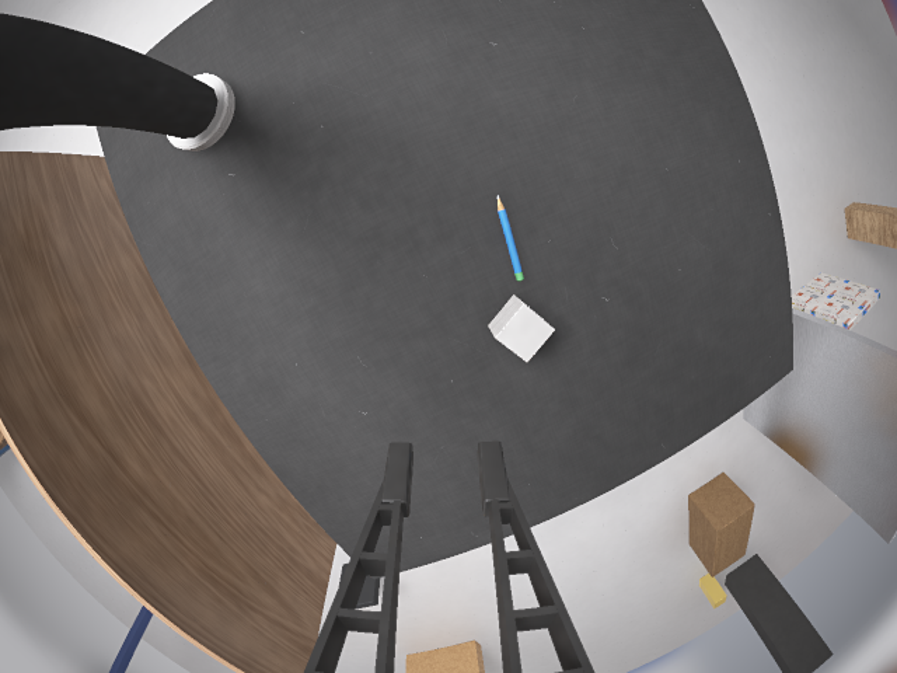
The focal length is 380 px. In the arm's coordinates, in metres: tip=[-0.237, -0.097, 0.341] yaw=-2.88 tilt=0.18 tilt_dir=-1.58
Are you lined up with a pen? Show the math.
Pen: pixel (509, 241)
Going straight down, the gripper lands at: (430, 290)
Error right in the picture ≈ 0.081 m
Error up in the picture ≈ 0.052 m
Picture right, in the arm's axes = (cos(yaw), sin(yaw)) = (cos(-2.88), sin(-2.88)) = (-0.966, -0.259)
Picture up, in the arm's axes = (-sin(yaw), cos(yaw)) = (0.259, -0.966)
Move = error right × picture right + error up × picture up = 0.081 × (-0.966, -0.259) + 0.052 × (0.259, -0.966) = (-0.065, -0.071) m
Goal = tip + move = (-0.237, -0.097) + (-0.065, -0.071) = (-0.302, -0.168) m
Length of the move = √((-0.065)² + (-0.071)²) = 0.096 m
Lined up (within 0.02 m)? 0.096 ≥ 0.02, so no
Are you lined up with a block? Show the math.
Block: pixel (520, 328)
Going straight down, the gripper lands at: (430, 290)
Error right in the picture ≈ 0.086 m
Error up in the picture ≈ -0.030 m
Picture right, in the arm's axes = (cos(yaw), sin(yaw)) = (cos(-2.88), sin(-2.88)) = (-0.966, -0.259)
Picture up, in the arm's axes = (-sin(yaw), cos(yaw)) = (0.259, -0.966)
Move = error right × picture right + error up × picture up = 0.086 × (-0.966, -0.259) + (-0.030) × (0.259, -0.966) = (-0.091, 0.007) m
Goal = tip + move = (-0.237, -0.097) + (-0.091, 0.007) = (-0.328, -0.090) m
Length of the move = √((-0.091)² + 0.007²) = 0.091 m
Lined up (within 0.02 m)? 0.091 ≥ 0.02, so no
